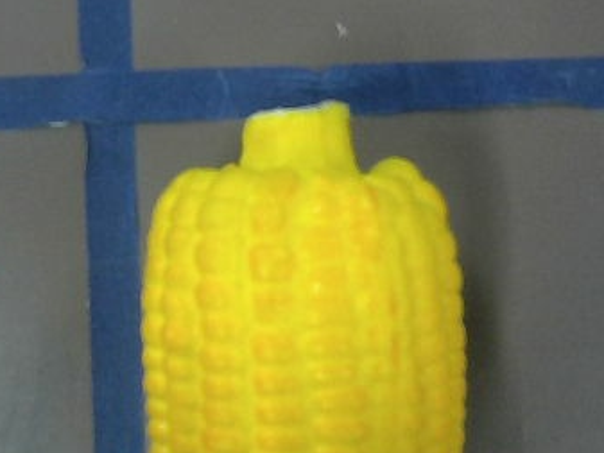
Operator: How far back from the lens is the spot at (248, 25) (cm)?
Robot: 16.0 centimetres or so.
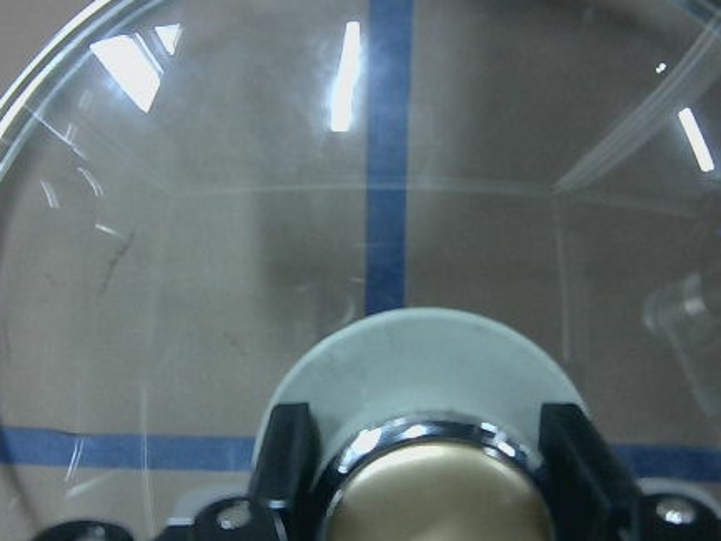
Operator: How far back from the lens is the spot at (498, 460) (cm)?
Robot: 12.0 centimetres or so.
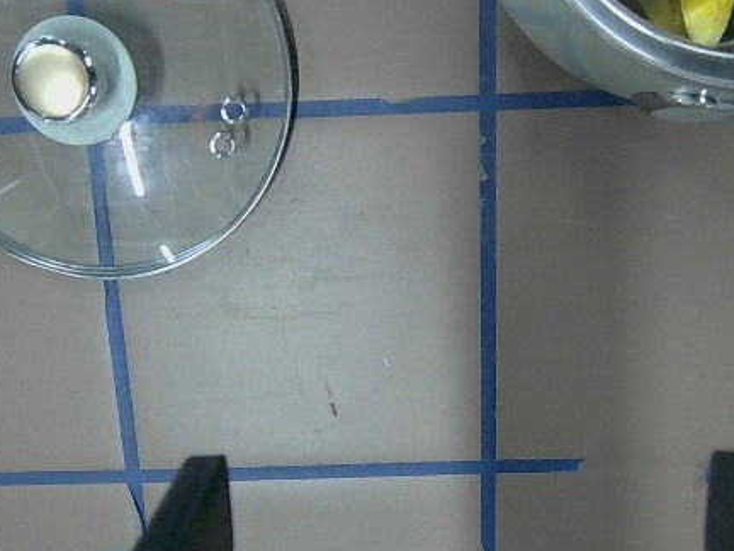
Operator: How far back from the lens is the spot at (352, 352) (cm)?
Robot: 50.7 centimetres or so.
